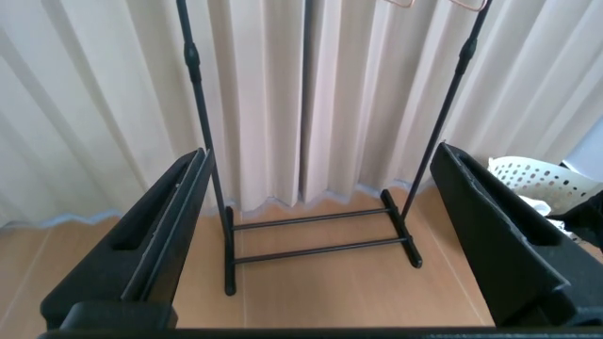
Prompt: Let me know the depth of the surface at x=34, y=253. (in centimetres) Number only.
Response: 126.2

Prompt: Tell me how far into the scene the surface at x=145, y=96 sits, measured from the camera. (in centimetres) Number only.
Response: 100.9

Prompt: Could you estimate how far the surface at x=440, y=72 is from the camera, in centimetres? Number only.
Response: 114.4

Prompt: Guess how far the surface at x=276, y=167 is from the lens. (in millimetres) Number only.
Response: 1312

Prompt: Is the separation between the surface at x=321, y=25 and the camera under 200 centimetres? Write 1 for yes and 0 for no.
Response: 1

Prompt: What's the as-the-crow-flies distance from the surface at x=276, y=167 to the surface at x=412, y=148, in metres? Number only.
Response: 0.622

